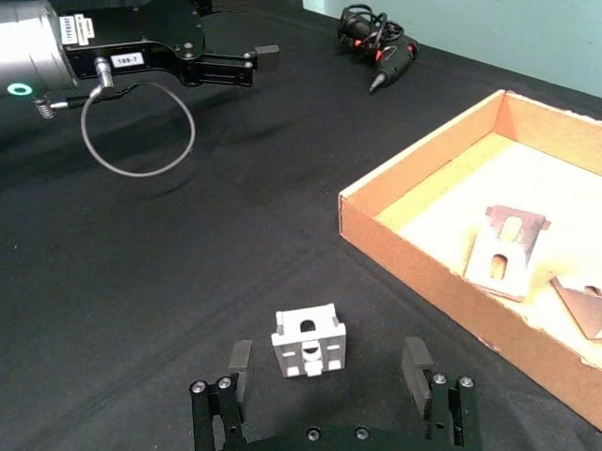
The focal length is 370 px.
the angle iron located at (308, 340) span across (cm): 3.5
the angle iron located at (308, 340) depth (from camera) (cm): 17.4
